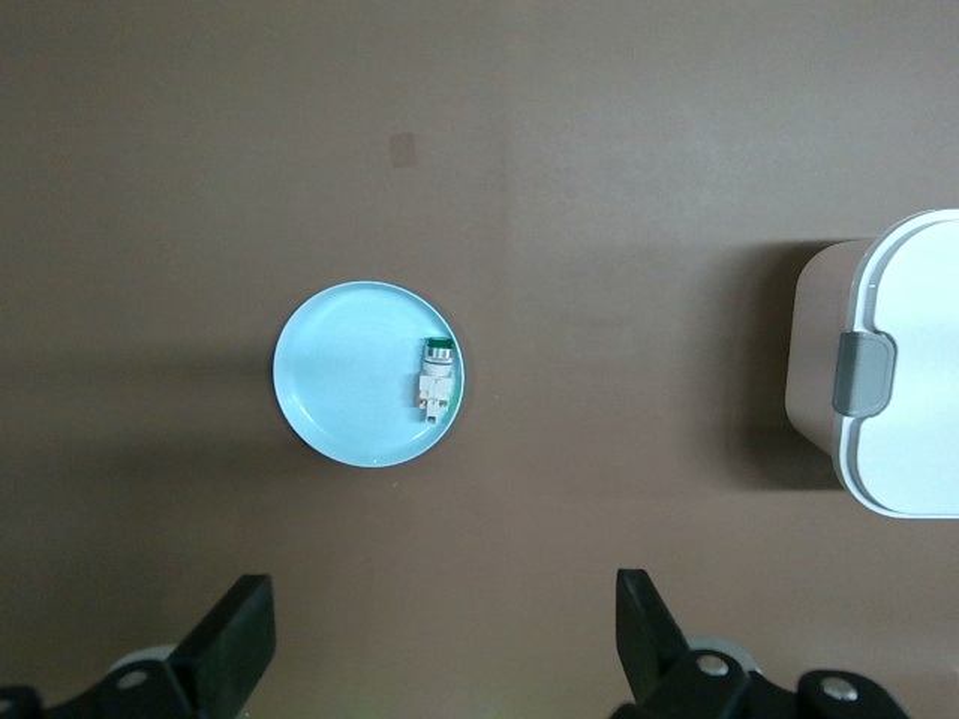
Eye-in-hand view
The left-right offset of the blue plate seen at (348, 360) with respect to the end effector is 4.9 inches left.
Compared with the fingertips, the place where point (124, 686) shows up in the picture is lower.
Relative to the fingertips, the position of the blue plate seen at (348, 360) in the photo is higher.
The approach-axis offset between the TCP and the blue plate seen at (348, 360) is 16.4 inches.
